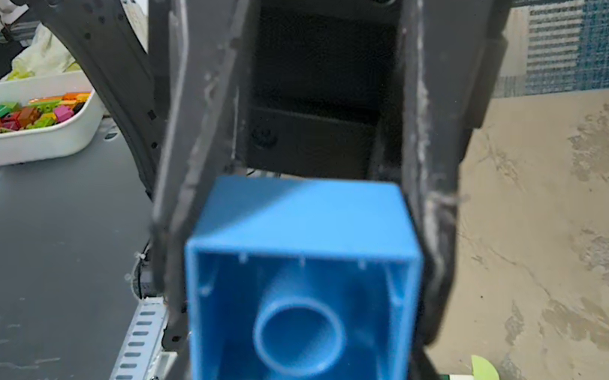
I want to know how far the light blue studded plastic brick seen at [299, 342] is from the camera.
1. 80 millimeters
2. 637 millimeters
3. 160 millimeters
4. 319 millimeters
1. 80 millimeters
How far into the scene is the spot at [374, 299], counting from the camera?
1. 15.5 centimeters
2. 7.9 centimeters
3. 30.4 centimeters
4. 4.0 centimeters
2. 7.9 centimeters
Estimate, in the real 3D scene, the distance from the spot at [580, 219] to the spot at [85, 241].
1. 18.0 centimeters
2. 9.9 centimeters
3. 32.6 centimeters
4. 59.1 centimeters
4. 59.1 centimeters
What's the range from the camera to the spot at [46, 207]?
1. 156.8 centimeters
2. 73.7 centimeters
2. 73.7 centimeters
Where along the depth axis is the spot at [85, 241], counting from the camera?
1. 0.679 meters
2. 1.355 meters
1. 0.679 meters
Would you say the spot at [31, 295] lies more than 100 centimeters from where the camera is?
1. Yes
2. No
2. No
